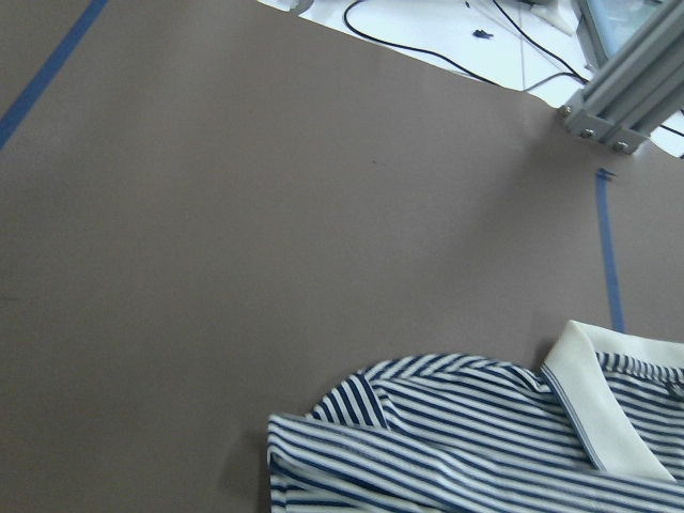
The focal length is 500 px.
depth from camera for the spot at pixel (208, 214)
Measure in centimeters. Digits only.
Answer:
28.6
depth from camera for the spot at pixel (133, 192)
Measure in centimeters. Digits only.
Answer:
27.8
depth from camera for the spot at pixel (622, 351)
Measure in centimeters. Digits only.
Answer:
31.6
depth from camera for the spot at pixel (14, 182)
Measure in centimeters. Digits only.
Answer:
26.1
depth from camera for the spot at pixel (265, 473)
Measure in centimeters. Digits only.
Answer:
22.9
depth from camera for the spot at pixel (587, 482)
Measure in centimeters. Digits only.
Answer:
26.9
